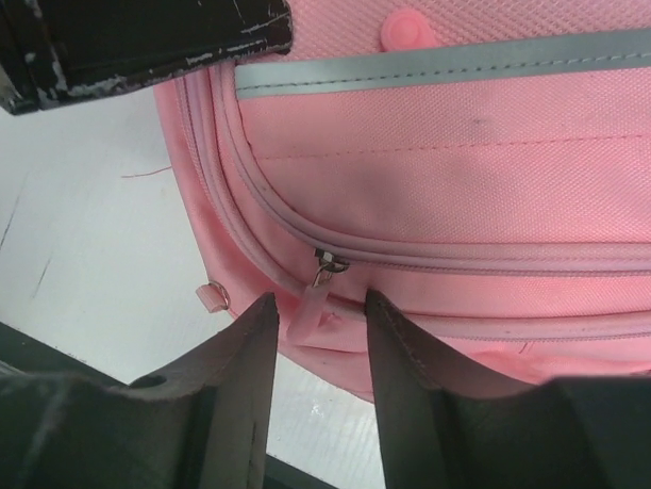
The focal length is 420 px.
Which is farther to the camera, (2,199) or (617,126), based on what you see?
(2,199)

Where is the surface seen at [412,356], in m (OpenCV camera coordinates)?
(0.018, 0.023, 0.086)

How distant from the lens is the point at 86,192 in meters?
0.303

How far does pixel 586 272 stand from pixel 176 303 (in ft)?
0.830

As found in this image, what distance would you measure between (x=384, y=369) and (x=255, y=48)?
0.096 m

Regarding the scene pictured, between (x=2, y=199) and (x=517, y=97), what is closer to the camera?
(x=517, y=97)

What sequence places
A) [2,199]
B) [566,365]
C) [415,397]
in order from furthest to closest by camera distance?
[2,199]
[566,365]
[415,397]

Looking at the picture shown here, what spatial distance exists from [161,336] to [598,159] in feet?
0.913

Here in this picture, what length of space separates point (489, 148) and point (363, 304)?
0.215ft

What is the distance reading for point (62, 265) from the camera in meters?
0.303

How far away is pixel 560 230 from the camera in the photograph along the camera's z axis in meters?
0.125

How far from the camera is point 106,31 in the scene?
0.084 m

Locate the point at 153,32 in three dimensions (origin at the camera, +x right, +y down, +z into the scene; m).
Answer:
(-0.039, -0.048, 0.094)

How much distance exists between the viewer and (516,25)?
0.380ft

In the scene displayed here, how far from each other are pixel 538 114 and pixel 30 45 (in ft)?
0.400

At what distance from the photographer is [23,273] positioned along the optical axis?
307 millimetres

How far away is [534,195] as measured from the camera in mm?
123

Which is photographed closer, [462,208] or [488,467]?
[488,467]

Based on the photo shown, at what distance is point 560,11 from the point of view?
11.4 cm

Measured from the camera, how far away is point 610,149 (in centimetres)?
11.7

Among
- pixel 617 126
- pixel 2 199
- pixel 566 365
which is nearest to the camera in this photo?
pixel 617 126

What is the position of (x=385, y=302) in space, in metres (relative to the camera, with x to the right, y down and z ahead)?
(0.019, 0.018, 0.128)

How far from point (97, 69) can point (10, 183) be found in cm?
29.9
